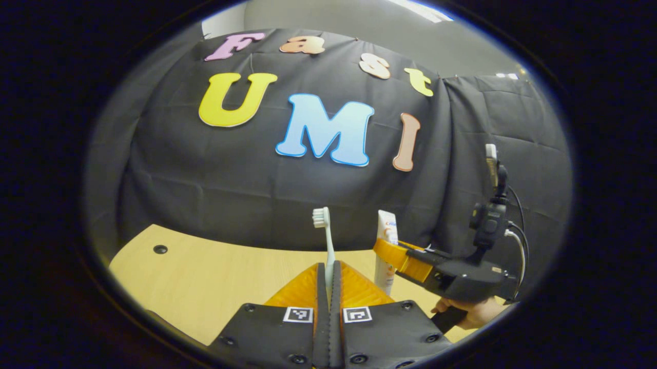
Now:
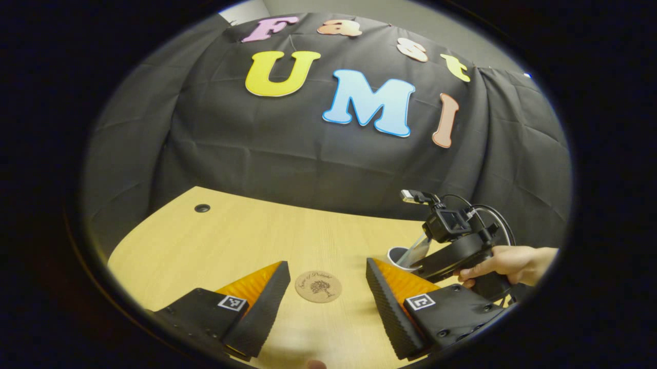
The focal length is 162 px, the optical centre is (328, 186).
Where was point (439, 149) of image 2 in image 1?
[401, 173]
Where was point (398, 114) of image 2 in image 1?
[355, 142]
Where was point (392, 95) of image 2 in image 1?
[350, 120]
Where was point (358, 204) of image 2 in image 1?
[319, 239]
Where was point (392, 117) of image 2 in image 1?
[349, 145]
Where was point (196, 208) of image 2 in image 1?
[155, 249]
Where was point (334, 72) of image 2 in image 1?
[290, 97]
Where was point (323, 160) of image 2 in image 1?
[277, 196]
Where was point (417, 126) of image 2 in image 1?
[376, 152]
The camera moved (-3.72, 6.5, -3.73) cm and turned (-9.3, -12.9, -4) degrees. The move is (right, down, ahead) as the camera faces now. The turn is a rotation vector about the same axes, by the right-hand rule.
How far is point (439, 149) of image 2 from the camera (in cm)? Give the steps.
Same point in image 1: (401, 173)
Lens distortion: too large to triangulate
Estimated depth ≈ 69.3 cm
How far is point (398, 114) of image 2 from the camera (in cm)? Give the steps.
Same point in image 1: (355, 142)
Lens distortion: too large to triangulate
Estimated depth ≈ 65.1 cm
